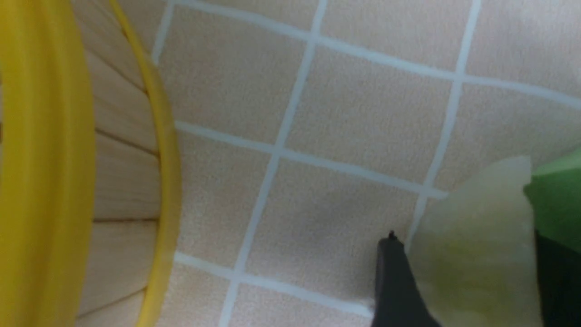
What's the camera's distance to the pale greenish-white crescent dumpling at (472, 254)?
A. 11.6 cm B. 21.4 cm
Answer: A.
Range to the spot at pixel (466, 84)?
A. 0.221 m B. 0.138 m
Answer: B.
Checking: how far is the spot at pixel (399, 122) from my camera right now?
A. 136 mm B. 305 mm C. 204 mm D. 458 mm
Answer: A.
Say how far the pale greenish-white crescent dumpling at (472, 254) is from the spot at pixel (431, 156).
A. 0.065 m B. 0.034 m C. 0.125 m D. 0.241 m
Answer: B.
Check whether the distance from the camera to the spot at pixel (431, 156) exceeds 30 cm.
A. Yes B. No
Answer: B.
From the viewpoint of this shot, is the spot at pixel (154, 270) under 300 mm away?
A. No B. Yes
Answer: B.
